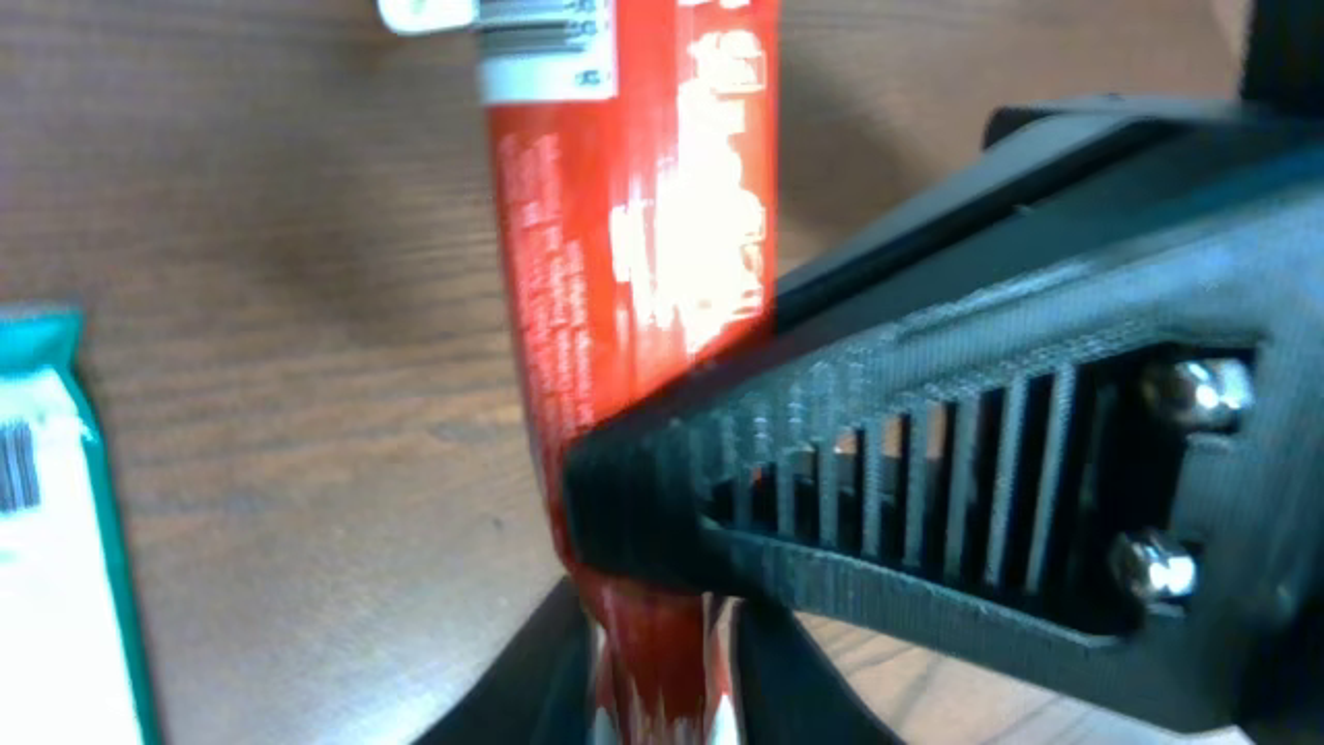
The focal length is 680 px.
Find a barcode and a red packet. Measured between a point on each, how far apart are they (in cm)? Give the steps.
Barcode: at (21, 487), depth ≈ 21.2 cm
Red packet: at (627, 81), depth ≈ 6.2 cm
Difference in the image plane ≈ 21.2 cm
Depth difference = 21.2 − 6.2 = 15.0 cm
Straight-line distance = √(difference in the image plane² + depth difference²) = √(21.2² + 15.0²) = 26.0 cm
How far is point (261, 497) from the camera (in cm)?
25.3
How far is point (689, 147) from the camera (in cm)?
6.5
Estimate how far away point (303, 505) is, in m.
0.258
